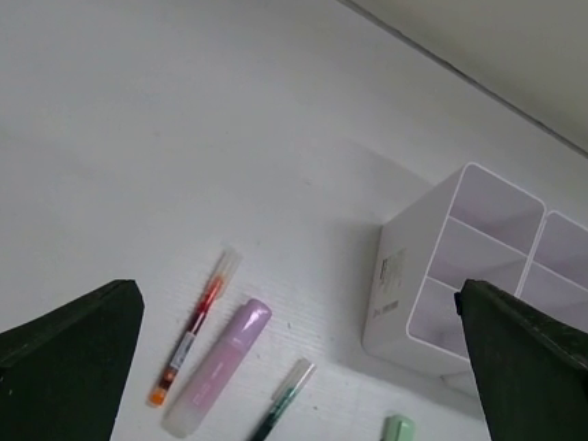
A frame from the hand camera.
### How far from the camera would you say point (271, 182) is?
52 cm

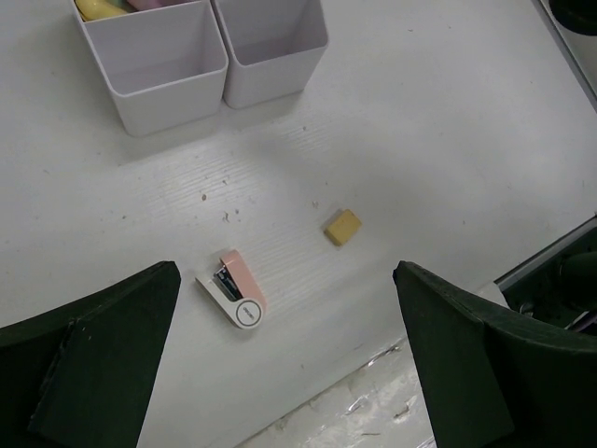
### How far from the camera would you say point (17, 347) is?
7 cm

